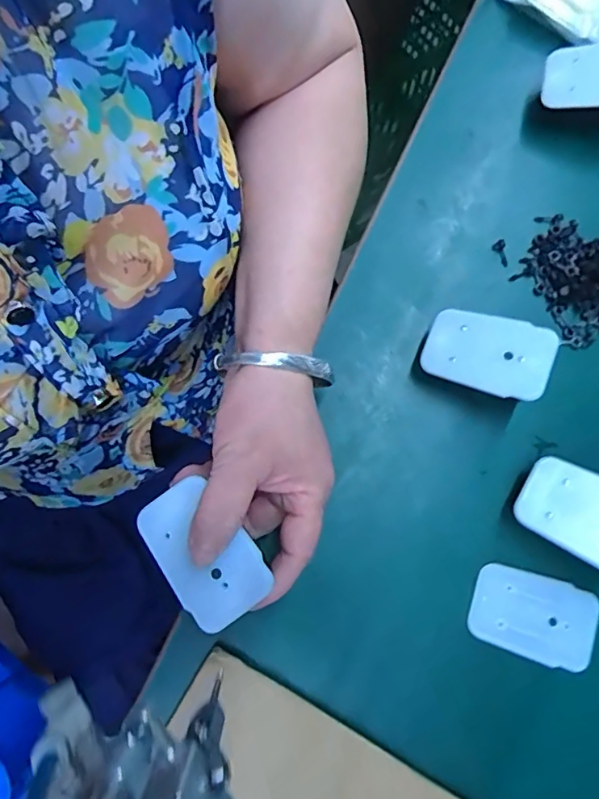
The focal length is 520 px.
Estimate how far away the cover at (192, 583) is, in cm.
25.7
